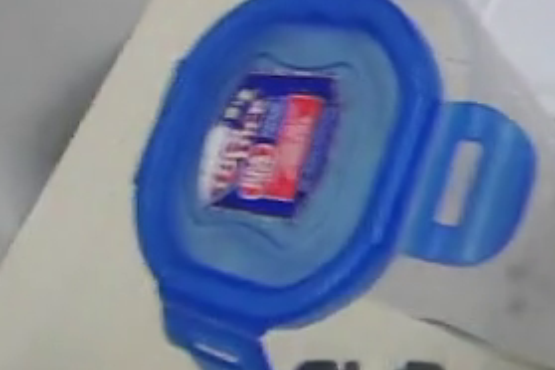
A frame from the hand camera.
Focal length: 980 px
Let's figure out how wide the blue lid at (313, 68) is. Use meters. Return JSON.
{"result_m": 0.088}
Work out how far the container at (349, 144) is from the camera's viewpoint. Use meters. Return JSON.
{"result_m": 0.214}
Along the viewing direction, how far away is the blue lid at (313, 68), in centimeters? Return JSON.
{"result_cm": 22.8}
